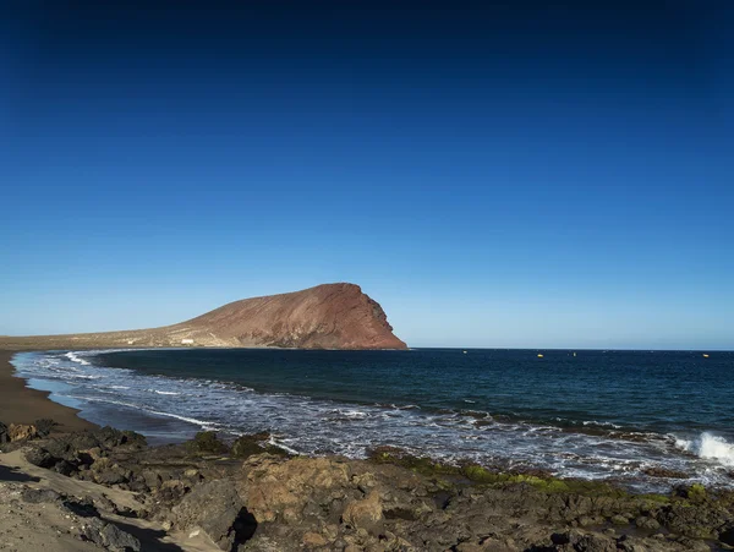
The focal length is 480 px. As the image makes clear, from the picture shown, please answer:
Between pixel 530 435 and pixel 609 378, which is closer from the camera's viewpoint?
pixel 530 435

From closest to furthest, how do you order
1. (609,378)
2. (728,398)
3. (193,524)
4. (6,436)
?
(193,524)
(6,436)
(728,398)
(609,378)

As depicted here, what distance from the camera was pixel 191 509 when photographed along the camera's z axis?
404 inches

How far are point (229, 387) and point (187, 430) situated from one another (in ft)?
76.2

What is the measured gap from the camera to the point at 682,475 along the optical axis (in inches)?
699

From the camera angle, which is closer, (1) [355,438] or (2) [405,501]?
(2) [405,501]

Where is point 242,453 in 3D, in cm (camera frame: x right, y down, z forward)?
(-498, 711, 1925)

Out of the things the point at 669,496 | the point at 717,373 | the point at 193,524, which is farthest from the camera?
the point at 717,373

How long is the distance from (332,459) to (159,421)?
54.3 feet

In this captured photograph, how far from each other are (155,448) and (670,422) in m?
29.7

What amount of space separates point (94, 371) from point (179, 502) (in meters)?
59.8

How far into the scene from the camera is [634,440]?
24516mm

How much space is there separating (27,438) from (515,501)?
1870 centimetres

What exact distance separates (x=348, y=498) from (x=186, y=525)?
4.55 metres

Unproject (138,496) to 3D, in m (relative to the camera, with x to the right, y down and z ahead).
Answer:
(-5.90, 5.70, 12.42)

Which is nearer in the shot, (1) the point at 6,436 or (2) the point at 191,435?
(1) the point at 6,436

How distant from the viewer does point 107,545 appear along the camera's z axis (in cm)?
694

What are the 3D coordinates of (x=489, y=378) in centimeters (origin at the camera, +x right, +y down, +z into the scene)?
(1609, 1345, 6281)

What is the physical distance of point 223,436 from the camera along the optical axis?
23.3 m

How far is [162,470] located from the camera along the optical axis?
15938 mm

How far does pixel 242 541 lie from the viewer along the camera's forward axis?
10.8 m

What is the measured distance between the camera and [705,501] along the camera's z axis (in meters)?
14.5

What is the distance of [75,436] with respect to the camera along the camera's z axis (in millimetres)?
19141
